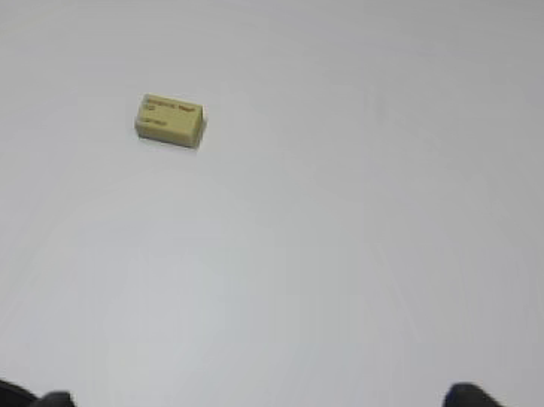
1. How wide does the hand have to open to take the eraser? A rough figure will do. Reply in plain English.
Best guess: 0.02 m.
2. Determine the length of the eraser. A rough figure will do. Reply in plain English.
around 0.03 m
